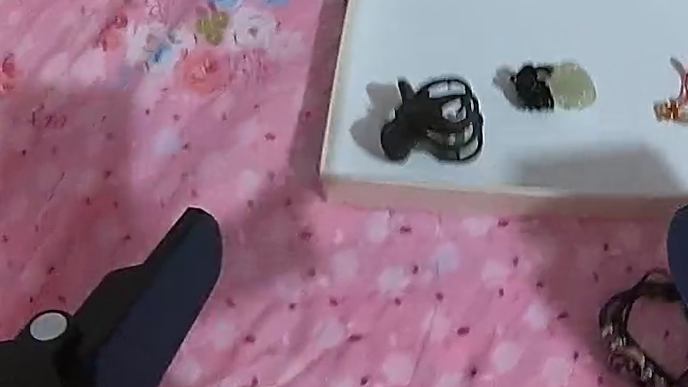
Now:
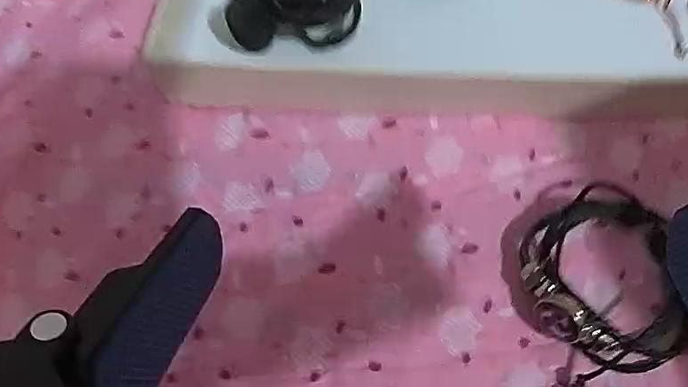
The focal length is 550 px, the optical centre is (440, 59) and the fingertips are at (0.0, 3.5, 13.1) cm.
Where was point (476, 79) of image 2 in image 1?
[568, 190]
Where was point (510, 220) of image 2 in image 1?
[591, 295]
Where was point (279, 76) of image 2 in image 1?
[423, 187]
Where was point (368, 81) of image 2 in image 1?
[489, 191]
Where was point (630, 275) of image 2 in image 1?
[673, 334]
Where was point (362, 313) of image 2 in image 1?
[489, 362]
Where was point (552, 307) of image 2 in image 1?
[622, 356]
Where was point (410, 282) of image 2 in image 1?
[522, 340]
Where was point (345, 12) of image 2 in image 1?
[473, 138]
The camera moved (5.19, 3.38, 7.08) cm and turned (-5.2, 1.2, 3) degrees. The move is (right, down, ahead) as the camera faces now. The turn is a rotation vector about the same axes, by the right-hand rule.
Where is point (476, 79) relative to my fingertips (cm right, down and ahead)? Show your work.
In image 1: (568, 190)
Lens distortion: too large to triangulate
Depth ≈ 19.8 cm
Right of the camera = (x - centre x) × depth / focal length = (476 - 440) × 19.8 / 550 = 1.3 cm
Down from the camera = (y - centre y) × depth / focal length = (79 - 59) × 19.8 / 550 = 0.7 cm
Offset = (right, down, depth) - fingertips = (1.3, 0.7, 19.8) - (0.0, 3.5, 13.1) = (1.3, -2.8, 6.7) cm
Is that point where the fingertips would close? no
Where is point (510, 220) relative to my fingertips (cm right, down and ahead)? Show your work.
In image 1: (591, 295)
Lens distortion: too large to triangulate
Depth ≈ 19.7 cm
Right of the camera ≈ 2.6 cm
Down from the camera ≈ 6.0 cm
Offset = (right, down, depth) - fingertips = (2.6, 6.0, 19.7) - (0.0, 3.5, 13.1) = (2.6, 2.5, 6.6) cm
Is that point where the fingertips would close? no
